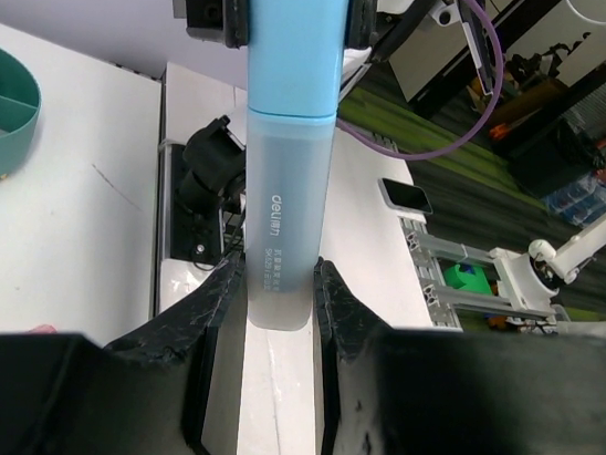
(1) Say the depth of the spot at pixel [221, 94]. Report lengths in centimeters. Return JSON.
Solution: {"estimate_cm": 79.7}
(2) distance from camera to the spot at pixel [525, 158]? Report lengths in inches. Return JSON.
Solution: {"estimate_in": 159.1}
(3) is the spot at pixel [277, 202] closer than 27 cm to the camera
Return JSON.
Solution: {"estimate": true}
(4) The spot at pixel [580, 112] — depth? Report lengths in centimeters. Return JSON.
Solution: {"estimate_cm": 387.1}
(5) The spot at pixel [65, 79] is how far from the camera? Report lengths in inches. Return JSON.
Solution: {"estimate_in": 24.3}
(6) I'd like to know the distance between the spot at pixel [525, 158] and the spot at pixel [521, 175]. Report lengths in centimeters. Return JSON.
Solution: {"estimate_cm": 15.9}
